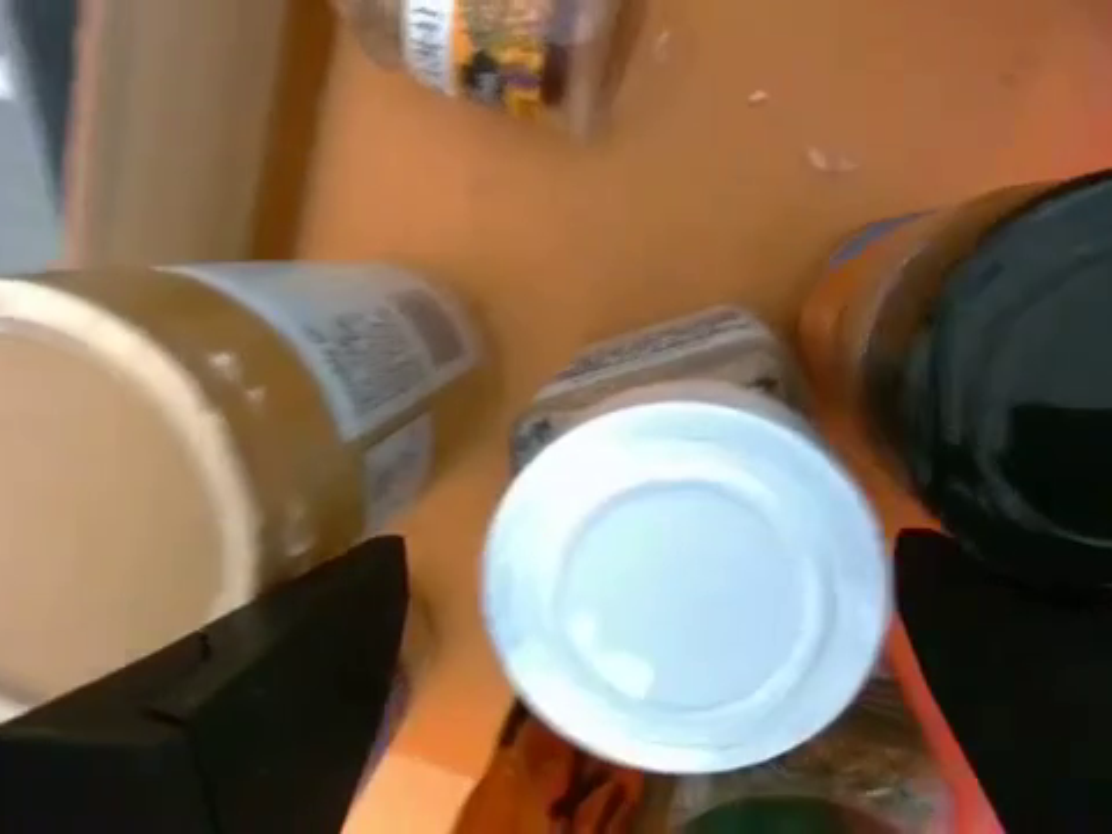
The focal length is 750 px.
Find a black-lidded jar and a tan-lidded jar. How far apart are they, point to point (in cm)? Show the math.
Black-lidded jar: pixel (1062, 332), depth ≈ 7.0 cm
Tan-lidded jar: pixel (130, 436), depth ≈ 8.0 cm
Gap in the image plane ≈ 9.4 cm
Depth gap = 8.0 - 7.0 = 1.0 cm
Distance = √(gap in the image plane² + depth gap²) = √(9.4² + 1.0²) = 9.5 cm
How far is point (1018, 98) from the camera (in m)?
0.155
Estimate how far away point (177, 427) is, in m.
0.079
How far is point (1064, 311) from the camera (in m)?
0.069
